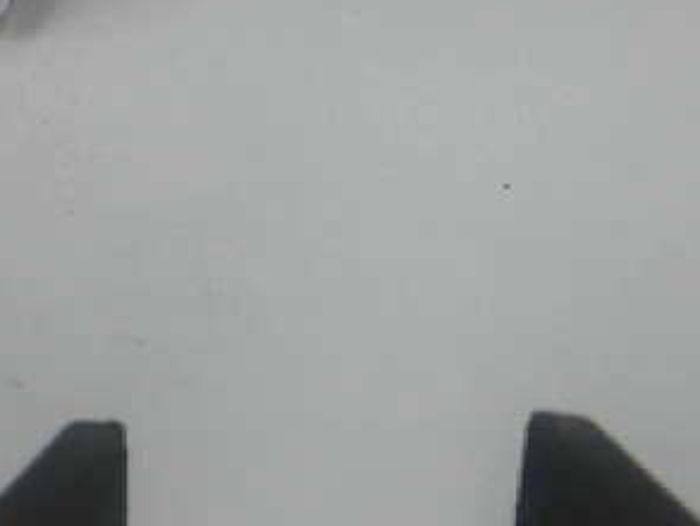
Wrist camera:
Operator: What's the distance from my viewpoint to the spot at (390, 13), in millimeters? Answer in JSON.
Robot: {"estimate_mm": 559}
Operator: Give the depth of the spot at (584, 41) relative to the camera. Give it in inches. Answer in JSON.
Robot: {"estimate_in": 21.7}
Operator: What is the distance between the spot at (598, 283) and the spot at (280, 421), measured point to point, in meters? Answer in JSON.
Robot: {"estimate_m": 0.136}
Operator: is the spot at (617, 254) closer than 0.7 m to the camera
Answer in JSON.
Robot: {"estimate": true}
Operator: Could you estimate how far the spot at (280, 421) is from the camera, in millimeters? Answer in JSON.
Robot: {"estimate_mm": 417}
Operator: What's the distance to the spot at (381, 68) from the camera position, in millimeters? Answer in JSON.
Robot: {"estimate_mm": 534}
